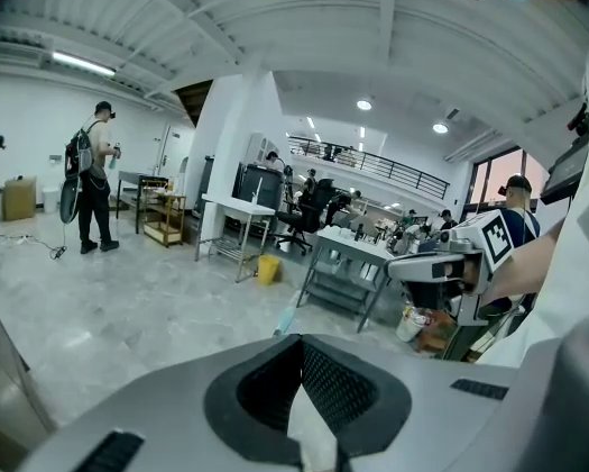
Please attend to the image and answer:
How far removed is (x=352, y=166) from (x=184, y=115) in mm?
5459

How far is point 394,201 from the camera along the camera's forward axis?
5.67 metres

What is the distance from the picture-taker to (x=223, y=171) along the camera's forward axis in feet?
6.46

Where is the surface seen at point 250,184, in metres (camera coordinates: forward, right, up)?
(2.398, -0.624, 0.736)

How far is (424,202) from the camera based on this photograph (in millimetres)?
5309

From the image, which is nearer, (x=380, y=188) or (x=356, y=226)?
(x=356, y=226)

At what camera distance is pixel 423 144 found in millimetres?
4735

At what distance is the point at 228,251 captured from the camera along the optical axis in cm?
209.2

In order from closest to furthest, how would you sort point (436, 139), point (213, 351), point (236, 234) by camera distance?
point (213, 351), point (236, 234), point (436, 139)

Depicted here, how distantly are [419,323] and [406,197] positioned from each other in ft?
17.99

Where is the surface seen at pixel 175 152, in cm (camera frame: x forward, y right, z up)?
(388.1, -312.9, 227.1)

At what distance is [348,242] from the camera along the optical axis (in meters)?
1.48

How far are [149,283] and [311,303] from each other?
5.246ft

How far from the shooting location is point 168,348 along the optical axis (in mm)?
775

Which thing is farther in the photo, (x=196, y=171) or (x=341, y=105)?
(x=341, y=105)

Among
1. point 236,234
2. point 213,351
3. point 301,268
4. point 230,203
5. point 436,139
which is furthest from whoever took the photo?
point 436,139

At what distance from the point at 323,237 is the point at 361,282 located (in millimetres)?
589

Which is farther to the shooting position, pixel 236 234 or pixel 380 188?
pixel 380 188

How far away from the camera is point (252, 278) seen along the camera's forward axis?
6.331ft

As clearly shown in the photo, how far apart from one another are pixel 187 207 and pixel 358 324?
9.865 feet

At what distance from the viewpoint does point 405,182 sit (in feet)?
17.67

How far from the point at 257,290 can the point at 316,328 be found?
2.372 ft

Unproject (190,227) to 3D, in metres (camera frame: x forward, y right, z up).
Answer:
(2.275, -1.501, 0.146)
